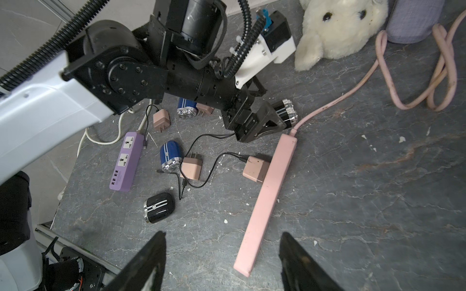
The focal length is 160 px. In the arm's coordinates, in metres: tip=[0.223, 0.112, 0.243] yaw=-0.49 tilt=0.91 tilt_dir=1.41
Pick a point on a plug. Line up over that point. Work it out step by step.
Plug: pixel (256, 168)
Spot straight below the gripper: (274, 223)
Error right in the picture ≈ -0.020 m
Error up in the picture ≈ 0.091 m
Picture right, in the arm's axes = (cos(yaw), sin(yaw)) = (cos(-0.49), sin(-0.49)) = (0.882, -0.471)
Picture up, in the arm's axes = (-sin(yaw), cos(yaw)) = (0.471, 0.882)
Move = error right * picture right + error up * picture up = -0.020 * (0.882, -0.471) + 0.091 * (0.471, 0.882) = (0.025, 0.090) m
New position = tip + move = (0.223, 0.112) + (0.025, 0.090) = (0.248, 0.202) m
Length of the move = sqrt(0.025^2 + 0.090^2) = 0.093 m
Already lined up (within 0.02 m)? 0.093 >= 0.02, so no
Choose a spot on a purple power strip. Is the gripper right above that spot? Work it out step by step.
Purple power strip: pixel (123, 173)
Spot straight below the gripper: (274, 223)
Error right in the picture ≈ -0.379 m
Error up in the picture ≈ 0.109 m
Picture right, in the arm's axes = (cos(yaw), sin(yaw)) = (cos(-0.49), sin(-0.49)) = (0.882, -0.471)
Picture up, in the arm's axes = (-sin(yaw), cos(yaw)) = (0.471, 0.882)
Move = error right * picture right + error up * picture up = -0.379 * (0.882, -0.471) + 0.109 * (0.471, 0.882) = (-0.283, 0.275) m
New position = tip + move = (0.223, 0.112) + (-0.283, 0.275) = (-0.060, 0.387) m
Length of the move = sqrt((-0.283)^2 + 0.275^2) = 0.395 m
Lined up (within 0.02 m)? 0.395 >= 0.02, so no
